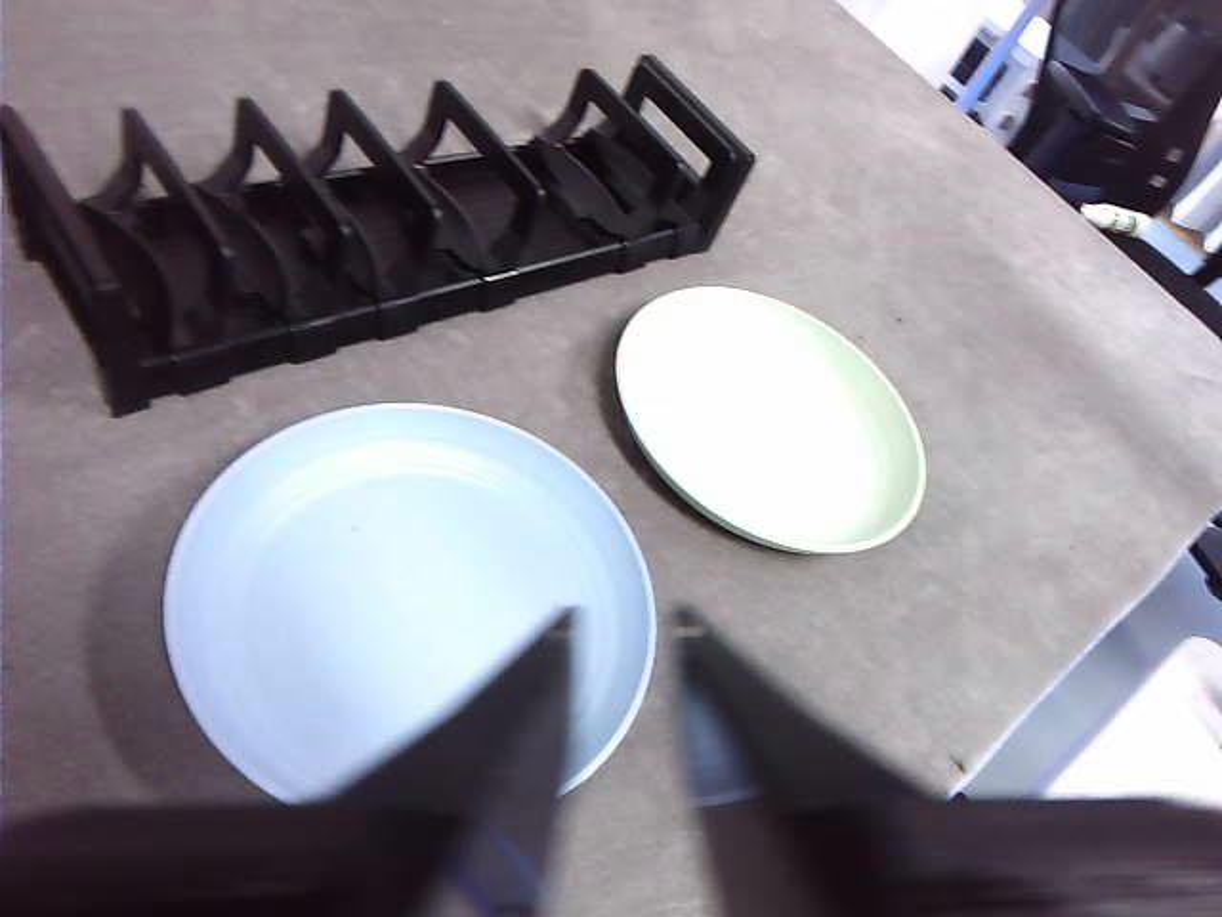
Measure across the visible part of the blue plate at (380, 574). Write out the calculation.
Physical size ≈ 20.0 cm
Edges: (162, 607), (652, 593)
Apparent size = √((652 - 162)² + (607 - 593)²) = 490 px
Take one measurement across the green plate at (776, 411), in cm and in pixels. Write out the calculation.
Physical size ≈ 20.1 cm
Edges: (630, 319), (907, 527)
Apparent size = √((907 - 630)² + (527 - 319)²) = 346 px
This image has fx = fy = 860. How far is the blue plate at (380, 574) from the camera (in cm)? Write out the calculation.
Depth = focal length × physical size / apparent size = 860 × 20.0 / 490 = 35.1 cm
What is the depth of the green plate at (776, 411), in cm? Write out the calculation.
Depth = focal length × physical size / apparent size = 860 × 20.1 / 346 = 50.0 cm
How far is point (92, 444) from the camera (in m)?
0.379
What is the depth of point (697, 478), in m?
0.487
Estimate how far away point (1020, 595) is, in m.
0.523
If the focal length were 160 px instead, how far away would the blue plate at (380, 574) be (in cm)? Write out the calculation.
Depth = focal length × physical size / apparent size = 160 × 20.0 / 490 = 6.5 cm
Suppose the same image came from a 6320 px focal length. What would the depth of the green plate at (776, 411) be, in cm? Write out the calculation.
Depth = focal length × physical size / apparent size = 6320 × 20.1 / 346 = 367.1 cm
